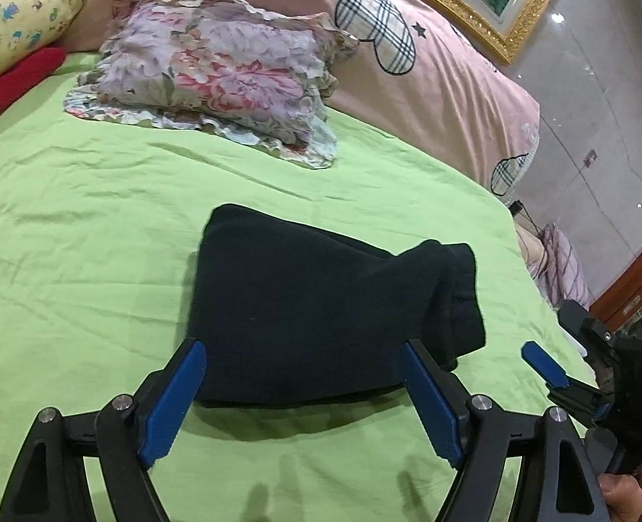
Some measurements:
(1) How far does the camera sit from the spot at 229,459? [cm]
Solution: around 16 cm
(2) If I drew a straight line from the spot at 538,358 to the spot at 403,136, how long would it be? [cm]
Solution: around 55 cm
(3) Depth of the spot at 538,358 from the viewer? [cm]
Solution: around 20 cm
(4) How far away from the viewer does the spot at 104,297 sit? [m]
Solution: around 0.19 m
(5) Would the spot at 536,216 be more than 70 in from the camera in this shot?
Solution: nope
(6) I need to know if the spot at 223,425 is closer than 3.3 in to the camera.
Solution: nope
